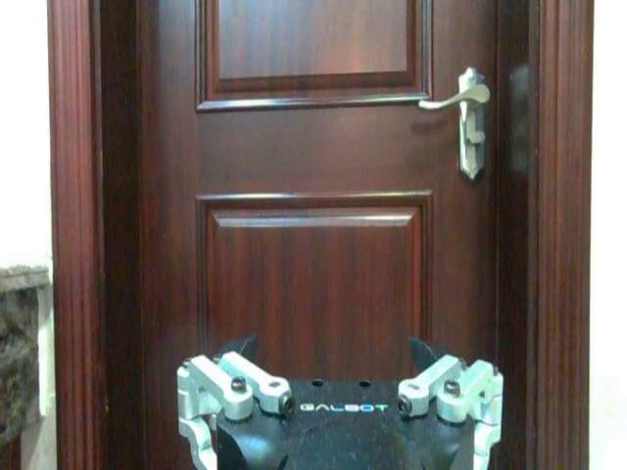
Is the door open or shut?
The door is shut.
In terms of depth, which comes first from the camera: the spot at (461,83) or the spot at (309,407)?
The spot at (309,407) is closer to the camera.
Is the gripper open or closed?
The gripper is open.
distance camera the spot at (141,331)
About 59.3 cm from the camera.
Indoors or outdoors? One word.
Indoors
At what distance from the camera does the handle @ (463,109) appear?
Depth: 55.1 cm.
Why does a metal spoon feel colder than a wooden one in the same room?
Metal conducts heat away from your hand faster than wood does.
